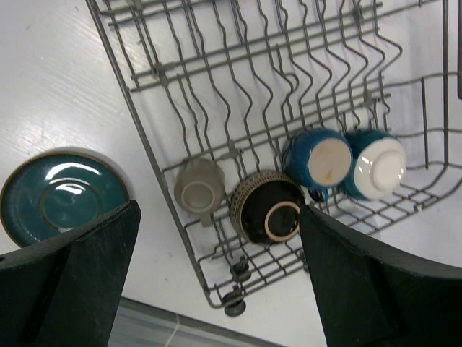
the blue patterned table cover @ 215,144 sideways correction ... Not in this picture.
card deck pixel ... Not in the image.
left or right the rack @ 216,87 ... Left.
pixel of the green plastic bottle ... Not in the image.
